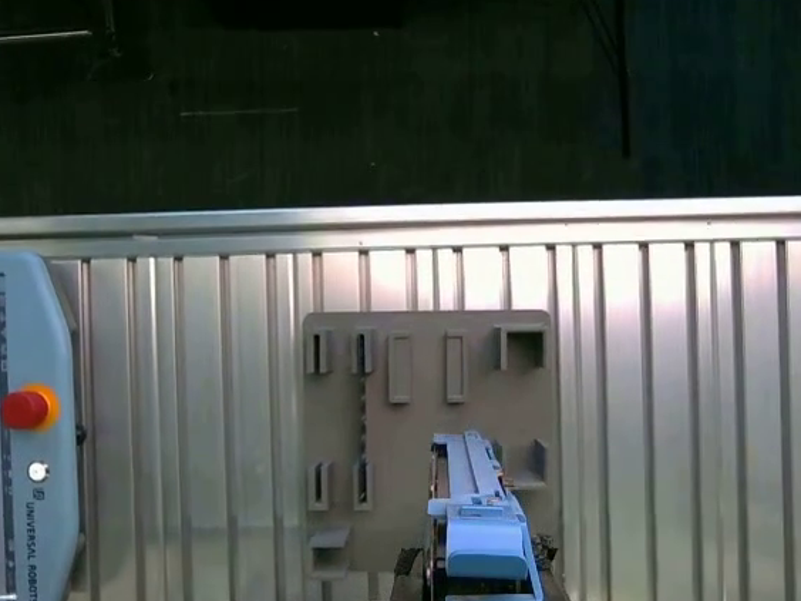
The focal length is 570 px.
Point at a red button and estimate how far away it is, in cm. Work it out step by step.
Pixel: (23, 409)
Edges: (24, 390), (24, 429)
Size in pixels = 429 - 390 = 39 px
Real size ~ 2.9 cm
Depth = focal length * real size / size in pixels = 570 * 2.9 / 39 = 42.4 cm
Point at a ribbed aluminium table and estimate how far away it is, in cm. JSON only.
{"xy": [697, 416], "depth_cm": 47.9}
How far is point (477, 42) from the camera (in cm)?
126.8
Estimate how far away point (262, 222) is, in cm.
47.3
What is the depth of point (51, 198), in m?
1.26
